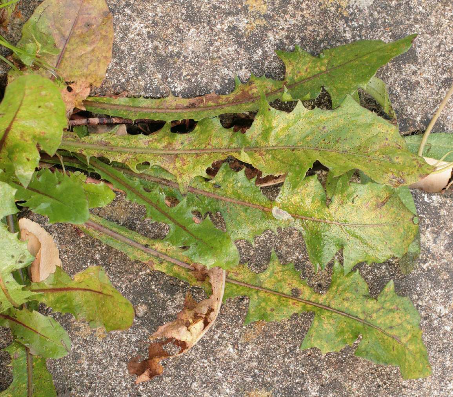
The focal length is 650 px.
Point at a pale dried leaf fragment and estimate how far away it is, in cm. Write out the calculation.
Location: (182, 327)
Opposite edges: (135, 383), (224, 271)
Size in the image = √((224 − 135)² + (383 − 271)²) = 143 px
Real size ≈ 6.2 cm
Distance = focal length × real size / size in the image = 650 × 6.2 / 143 = 28.2 cm
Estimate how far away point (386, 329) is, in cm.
28.3
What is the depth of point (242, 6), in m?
0.29
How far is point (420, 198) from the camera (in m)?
0.30
